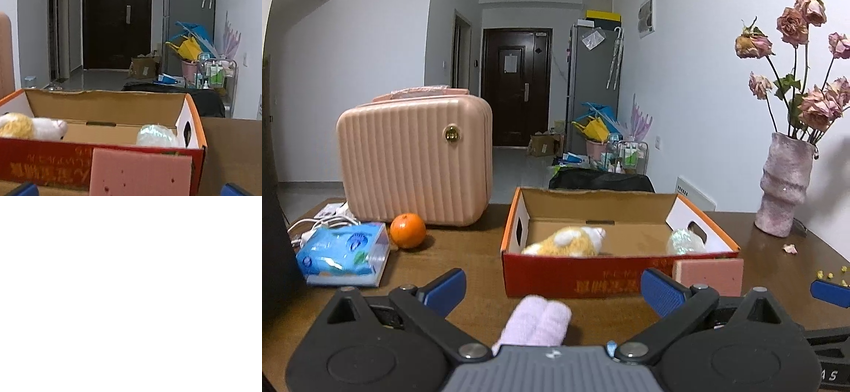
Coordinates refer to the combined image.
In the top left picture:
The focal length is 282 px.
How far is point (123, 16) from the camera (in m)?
4.510
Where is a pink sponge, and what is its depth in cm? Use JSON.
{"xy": [140, 177], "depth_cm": 26.9}
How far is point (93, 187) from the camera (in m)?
0.270
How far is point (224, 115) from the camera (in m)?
1.151
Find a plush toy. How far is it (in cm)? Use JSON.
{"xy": [28, 126], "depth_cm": 34.7}
